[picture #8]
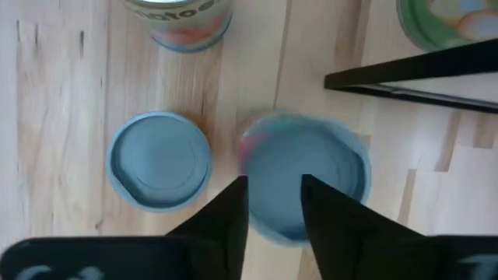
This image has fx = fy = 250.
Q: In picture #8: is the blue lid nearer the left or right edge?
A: left
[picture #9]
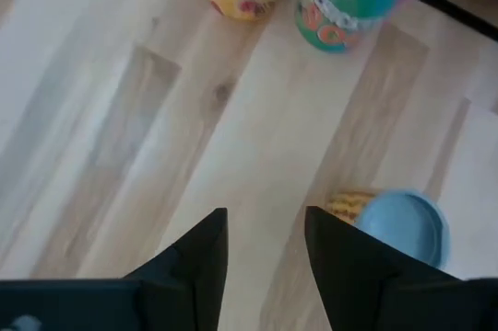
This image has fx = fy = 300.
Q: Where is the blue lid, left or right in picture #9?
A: right
